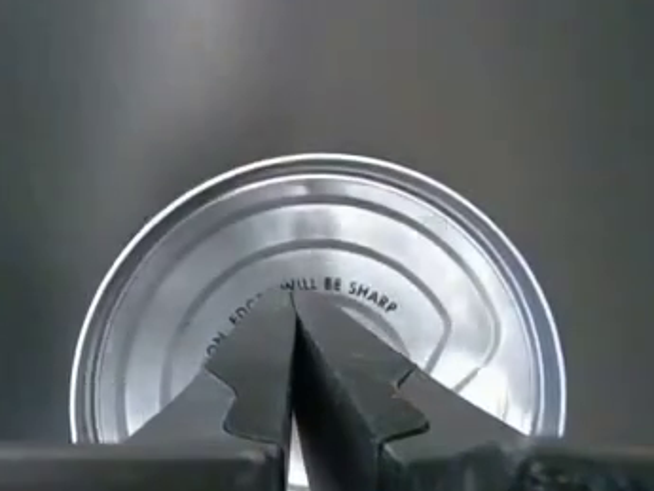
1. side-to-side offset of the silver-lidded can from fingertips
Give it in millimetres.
left: 4 millimeters
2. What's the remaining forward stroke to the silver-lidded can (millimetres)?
27 millimeters
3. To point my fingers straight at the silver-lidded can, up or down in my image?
up
